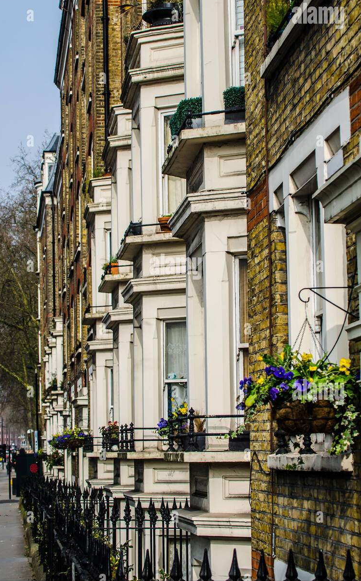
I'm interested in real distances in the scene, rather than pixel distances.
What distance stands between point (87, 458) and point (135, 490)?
1267cm

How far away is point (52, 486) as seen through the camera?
24.3m

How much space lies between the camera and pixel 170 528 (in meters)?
11.9

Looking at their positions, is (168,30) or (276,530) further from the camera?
(168,30)

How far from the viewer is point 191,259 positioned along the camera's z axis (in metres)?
10.7

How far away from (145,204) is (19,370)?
55957mm

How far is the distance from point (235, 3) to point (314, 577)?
21.1 feet

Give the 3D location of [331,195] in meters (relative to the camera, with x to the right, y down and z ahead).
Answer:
(0.82, -0.51, 5.03)

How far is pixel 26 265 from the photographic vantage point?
220 feet

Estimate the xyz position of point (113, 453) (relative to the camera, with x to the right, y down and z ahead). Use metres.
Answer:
(-1.19, 2.90, 16.37)

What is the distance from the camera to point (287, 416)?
569cm

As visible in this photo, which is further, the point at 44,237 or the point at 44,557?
the point at 44,237

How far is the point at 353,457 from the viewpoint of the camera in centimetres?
531

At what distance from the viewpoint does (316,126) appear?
20.5 ft

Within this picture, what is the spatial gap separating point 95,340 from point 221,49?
14424 millimetres

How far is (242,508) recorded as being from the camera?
376 inches

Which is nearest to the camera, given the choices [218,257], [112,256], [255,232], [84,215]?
[255,232]

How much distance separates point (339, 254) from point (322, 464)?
4.43 ft

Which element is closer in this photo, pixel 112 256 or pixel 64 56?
pixel 112 256

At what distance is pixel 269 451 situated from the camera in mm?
7377

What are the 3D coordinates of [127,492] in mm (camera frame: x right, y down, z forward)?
(-868, 3292, 15039)

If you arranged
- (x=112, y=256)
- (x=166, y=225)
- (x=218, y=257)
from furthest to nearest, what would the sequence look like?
(x=112, y=256) > (x=166, y=225) > (x=218, y=257)

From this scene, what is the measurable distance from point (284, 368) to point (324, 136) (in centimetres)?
157
